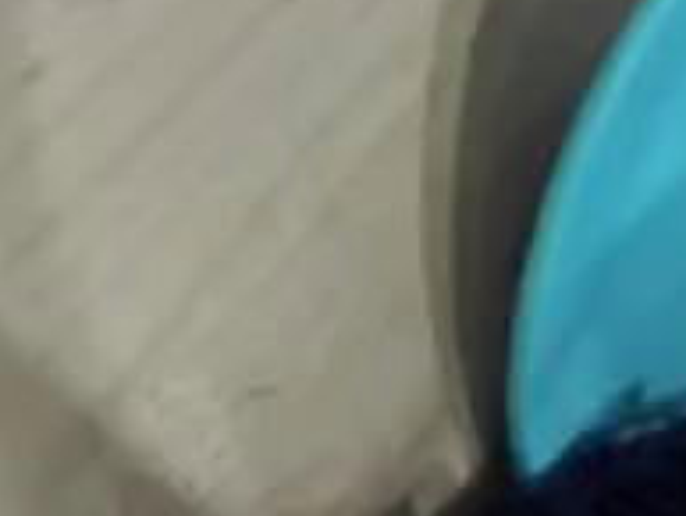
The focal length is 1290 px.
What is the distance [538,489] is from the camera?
16.2cm

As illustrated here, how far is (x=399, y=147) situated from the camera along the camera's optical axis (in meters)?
0.149

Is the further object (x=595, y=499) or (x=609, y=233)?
(x=609, y=233)

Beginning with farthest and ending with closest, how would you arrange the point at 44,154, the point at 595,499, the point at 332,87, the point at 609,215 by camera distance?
the point at 609,215 > the point at 595,499 > the point at 332,87 > the point at 44,154

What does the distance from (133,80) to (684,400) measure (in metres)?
0.110

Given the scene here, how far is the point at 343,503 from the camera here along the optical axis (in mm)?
143

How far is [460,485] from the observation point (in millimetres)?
166

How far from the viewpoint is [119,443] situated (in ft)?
0.376

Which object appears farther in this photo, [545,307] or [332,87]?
[545,307]

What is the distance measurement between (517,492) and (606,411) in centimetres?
2.4

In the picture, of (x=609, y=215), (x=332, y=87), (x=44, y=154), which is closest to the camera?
(x=44, y=154)

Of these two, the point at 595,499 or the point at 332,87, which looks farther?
the point at 595,499

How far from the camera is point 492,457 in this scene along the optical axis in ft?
0.576

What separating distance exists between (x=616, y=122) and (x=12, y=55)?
0.323 ft

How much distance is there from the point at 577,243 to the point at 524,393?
2.3cm

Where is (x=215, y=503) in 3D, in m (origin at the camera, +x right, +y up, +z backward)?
(-0.012, -0.024, -0.125)

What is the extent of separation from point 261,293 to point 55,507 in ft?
0.103

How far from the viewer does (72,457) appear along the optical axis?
0.110 metres

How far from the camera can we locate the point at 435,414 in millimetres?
159

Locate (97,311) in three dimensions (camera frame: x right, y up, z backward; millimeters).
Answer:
(-21, -5, -112)

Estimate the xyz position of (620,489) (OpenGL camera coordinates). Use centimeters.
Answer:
(3.5, -2.9, -15.9)

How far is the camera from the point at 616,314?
0.601 feet
